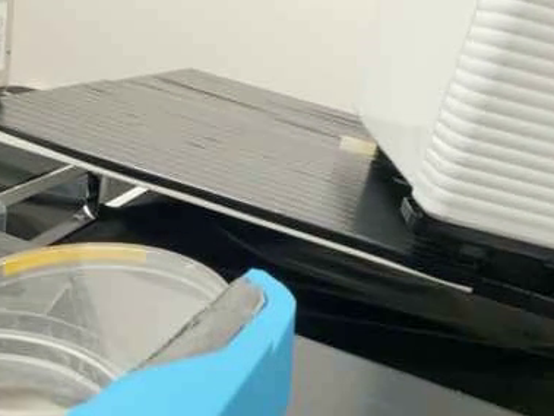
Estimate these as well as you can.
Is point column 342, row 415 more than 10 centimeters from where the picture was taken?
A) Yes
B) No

A

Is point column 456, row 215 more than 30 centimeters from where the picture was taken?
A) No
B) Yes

B

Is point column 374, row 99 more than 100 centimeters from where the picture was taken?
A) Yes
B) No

B

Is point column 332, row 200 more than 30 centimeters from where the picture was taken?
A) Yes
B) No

A

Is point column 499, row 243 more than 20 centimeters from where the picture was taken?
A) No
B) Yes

B

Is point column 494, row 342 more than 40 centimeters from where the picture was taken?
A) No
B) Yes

B

